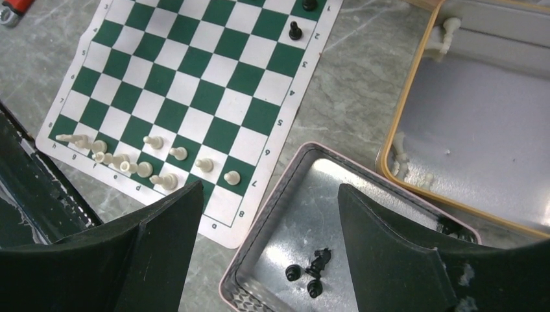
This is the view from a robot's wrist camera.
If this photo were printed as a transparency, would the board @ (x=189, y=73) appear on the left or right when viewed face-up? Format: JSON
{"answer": "left"}
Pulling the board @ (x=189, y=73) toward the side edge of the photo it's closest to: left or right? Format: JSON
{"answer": "left"}
